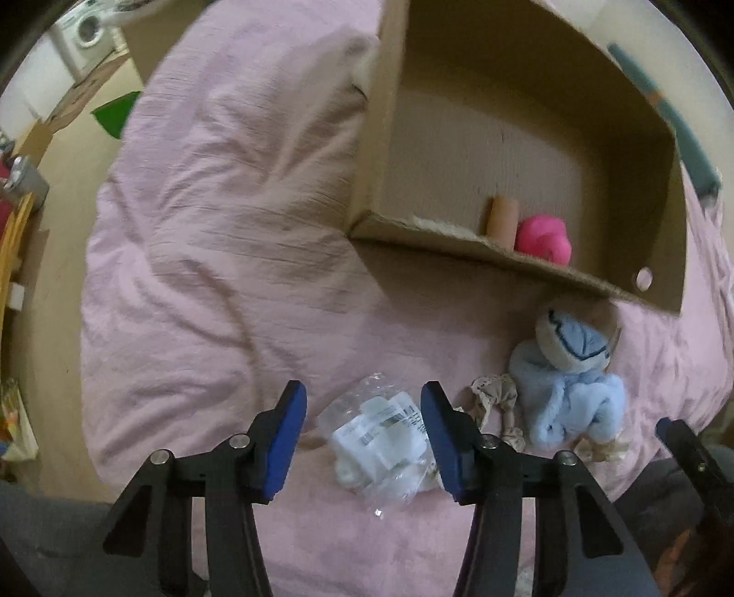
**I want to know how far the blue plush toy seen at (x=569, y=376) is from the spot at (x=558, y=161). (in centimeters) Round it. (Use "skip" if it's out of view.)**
19 centimetres

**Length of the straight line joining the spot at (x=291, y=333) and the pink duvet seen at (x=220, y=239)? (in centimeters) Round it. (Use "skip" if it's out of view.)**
7 centimetres

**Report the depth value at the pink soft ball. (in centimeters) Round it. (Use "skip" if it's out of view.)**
17 centimetres

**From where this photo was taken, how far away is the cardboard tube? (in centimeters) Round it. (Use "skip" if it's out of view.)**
18 centimetres

